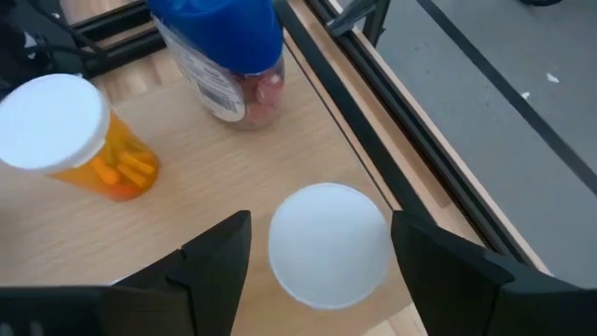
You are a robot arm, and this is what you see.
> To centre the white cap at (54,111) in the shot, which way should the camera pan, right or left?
Left.
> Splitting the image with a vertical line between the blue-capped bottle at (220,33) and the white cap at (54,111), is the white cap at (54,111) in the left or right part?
Left.
